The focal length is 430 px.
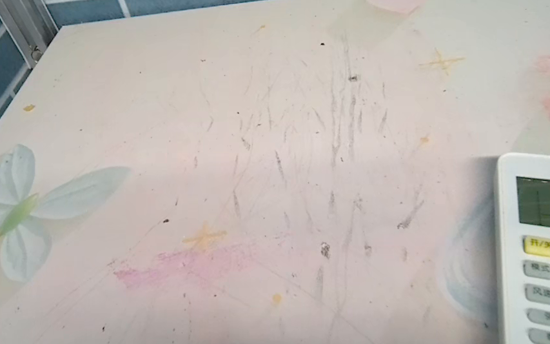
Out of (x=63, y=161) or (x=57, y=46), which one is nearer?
(x=63, y=161)

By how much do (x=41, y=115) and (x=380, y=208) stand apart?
0.266 m

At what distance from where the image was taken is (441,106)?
27.5 cm

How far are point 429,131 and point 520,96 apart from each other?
0.210 ft

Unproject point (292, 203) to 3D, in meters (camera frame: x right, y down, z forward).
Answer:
(0.009, 0.018, 0.242)

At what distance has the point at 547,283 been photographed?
6.85 inches

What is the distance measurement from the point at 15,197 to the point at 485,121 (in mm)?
298

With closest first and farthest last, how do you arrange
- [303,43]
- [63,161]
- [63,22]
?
[63,161] → [303,43] → [63,22]

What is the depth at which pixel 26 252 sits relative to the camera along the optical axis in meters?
0.249

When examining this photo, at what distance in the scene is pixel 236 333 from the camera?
0.197 meters

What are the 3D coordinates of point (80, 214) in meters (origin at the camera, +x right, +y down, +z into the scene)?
(-0.118, 0.025, 0.262)

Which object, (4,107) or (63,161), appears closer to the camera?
(63,161)

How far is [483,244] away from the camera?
0.208 m

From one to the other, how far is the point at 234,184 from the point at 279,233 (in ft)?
0.148

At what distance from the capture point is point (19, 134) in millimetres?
323

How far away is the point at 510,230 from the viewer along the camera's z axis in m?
0.192

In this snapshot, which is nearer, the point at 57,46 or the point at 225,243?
the point at 225,243

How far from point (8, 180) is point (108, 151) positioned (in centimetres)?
6.8

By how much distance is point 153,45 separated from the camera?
37.9cm

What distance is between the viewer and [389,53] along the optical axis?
320 mm

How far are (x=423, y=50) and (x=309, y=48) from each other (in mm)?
85

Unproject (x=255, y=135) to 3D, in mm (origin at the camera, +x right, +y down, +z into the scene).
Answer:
(-14, -21, 284)

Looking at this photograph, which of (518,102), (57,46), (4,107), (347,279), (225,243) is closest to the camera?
(347,279)
